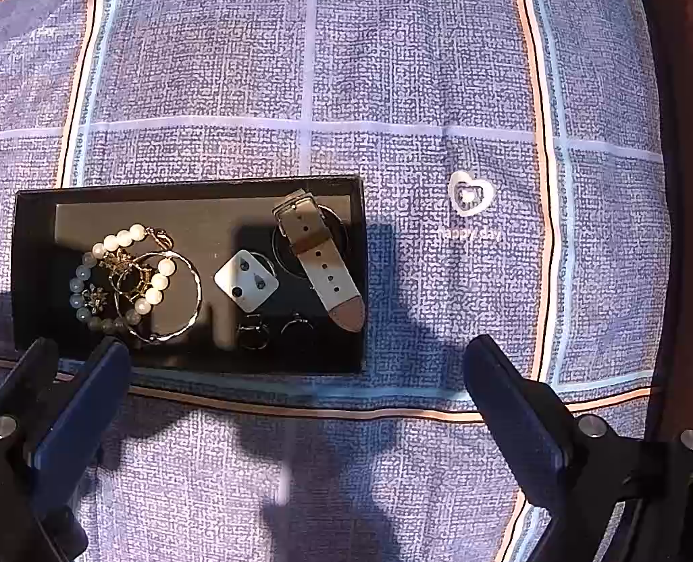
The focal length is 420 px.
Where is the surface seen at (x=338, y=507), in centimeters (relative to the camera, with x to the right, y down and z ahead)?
(-0.1, 14.3, 23.2)

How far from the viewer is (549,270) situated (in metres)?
0.23

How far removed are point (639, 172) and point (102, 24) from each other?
40.2cm

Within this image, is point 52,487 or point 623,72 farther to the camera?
point 623,72

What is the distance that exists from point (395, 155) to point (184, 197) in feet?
0.42

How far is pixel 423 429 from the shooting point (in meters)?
0.23

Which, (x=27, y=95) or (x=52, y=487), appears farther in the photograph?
(x=27, y=95)

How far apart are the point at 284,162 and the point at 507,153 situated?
13.5cm

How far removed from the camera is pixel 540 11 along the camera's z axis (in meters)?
0.22

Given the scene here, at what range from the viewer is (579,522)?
0.181 feet

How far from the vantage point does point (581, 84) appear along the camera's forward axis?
0.741 ft

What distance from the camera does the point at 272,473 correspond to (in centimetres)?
23.1

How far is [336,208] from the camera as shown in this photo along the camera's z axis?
0.714ft

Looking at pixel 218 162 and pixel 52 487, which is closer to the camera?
pixel 52 487

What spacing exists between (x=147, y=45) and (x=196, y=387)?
8.94 inches

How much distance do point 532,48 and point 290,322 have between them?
0.766 feet

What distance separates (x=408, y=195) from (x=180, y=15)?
19.6cm

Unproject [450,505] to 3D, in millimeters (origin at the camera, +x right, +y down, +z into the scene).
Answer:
(68, 142, 228)

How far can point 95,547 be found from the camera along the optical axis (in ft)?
0.70

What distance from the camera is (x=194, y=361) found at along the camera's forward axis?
23.0cm

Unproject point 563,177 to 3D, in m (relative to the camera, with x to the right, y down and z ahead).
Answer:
(0.137, -0.058, 0.227)
